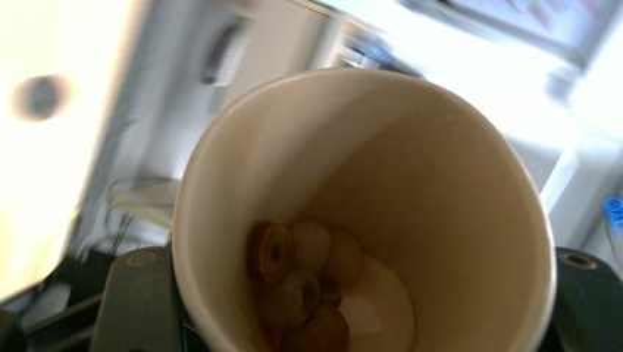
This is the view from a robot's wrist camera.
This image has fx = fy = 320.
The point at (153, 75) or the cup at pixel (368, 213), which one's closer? The cup at pixel (368, 213)
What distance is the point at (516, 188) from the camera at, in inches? 3 inches
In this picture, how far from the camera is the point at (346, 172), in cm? 13 centimetres
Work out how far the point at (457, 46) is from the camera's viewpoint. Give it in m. 1.34 metres
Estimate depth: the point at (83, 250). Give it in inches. 53 inches
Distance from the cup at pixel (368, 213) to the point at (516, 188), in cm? 8 centimetres
